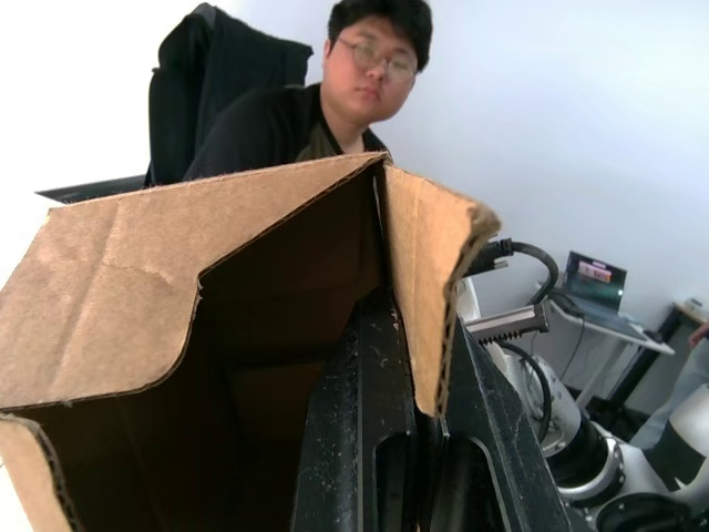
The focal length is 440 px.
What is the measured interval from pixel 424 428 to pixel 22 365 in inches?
2.44

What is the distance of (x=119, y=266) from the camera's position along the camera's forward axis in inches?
2.95

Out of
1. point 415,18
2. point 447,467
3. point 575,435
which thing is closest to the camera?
point 447,467

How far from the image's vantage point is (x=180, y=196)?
8.1 cm

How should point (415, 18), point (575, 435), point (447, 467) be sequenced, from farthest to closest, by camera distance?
point (415, 18), point (575, 435), point (447, 467)

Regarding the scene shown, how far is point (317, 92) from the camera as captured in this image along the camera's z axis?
0.951m

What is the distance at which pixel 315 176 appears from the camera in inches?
3.03

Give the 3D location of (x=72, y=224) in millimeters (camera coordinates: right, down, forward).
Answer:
(-55, -7, 84)

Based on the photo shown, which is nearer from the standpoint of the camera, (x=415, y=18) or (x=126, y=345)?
(x=126, y=345)

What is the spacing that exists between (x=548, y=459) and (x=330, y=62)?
783 millimetres

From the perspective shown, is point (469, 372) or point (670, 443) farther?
point (670, 443)

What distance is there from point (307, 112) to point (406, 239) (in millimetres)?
926

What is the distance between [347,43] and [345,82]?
2.77 inches

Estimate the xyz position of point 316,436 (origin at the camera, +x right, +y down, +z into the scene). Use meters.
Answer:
(-0.006, 0.024, 0.060)

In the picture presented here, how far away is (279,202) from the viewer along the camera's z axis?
0.075 m

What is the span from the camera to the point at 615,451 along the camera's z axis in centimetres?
32.5

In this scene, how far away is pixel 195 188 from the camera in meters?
0.081

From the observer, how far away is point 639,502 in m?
0.309

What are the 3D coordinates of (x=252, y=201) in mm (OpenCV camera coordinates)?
(-18, -11, 76)

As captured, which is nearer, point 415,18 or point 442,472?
point 442,472

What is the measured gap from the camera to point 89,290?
73mm

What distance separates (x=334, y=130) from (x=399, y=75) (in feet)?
0.605
